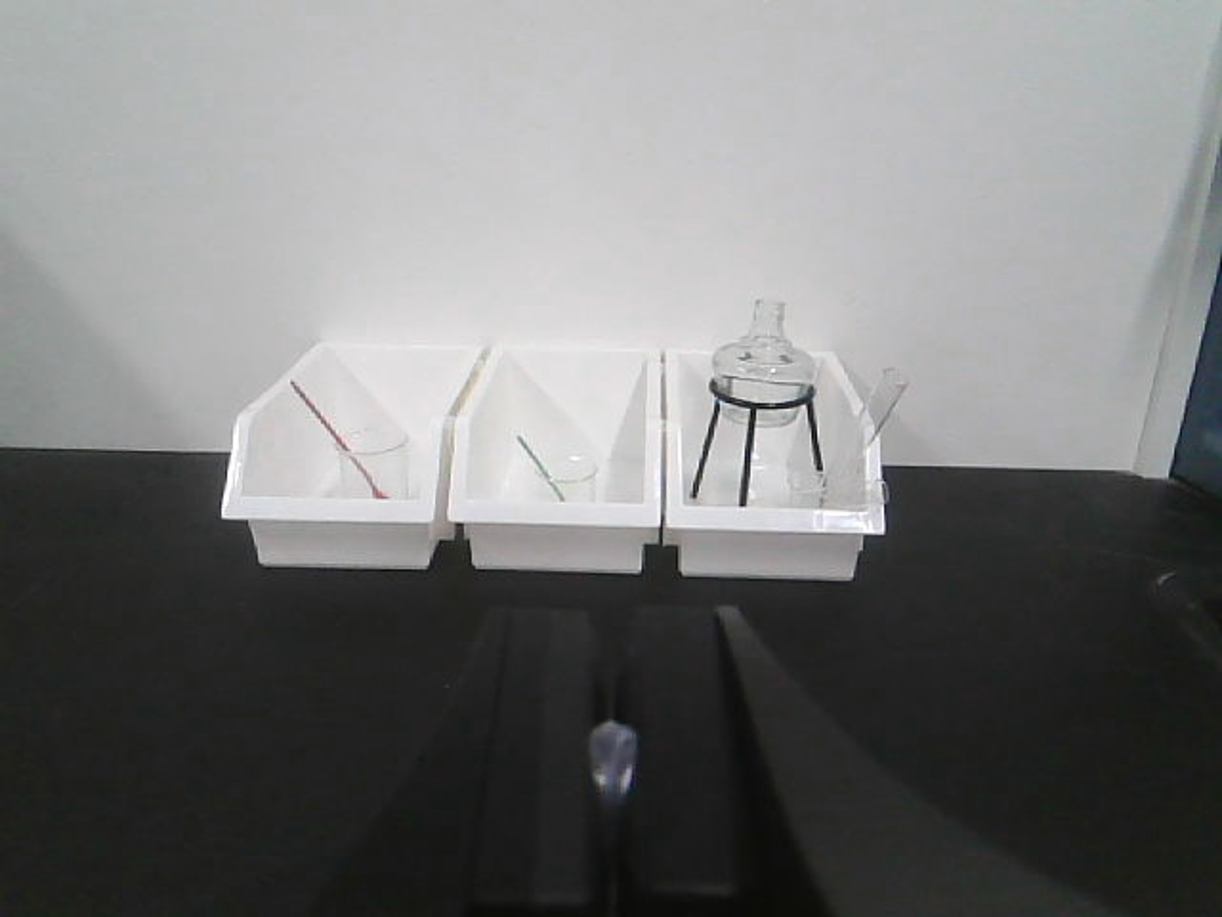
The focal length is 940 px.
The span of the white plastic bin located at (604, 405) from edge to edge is 14.9 cm.
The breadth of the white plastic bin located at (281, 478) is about 15.5 cm.
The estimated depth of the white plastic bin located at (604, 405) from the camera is 86.9 cm.
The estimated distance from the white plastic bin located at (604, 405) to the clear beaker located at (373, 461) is 22.5 cm.
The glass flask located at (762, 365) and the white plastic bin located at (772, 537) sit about 12.7 cm from each other.
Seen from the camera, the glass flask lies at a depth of 69.7 cm.
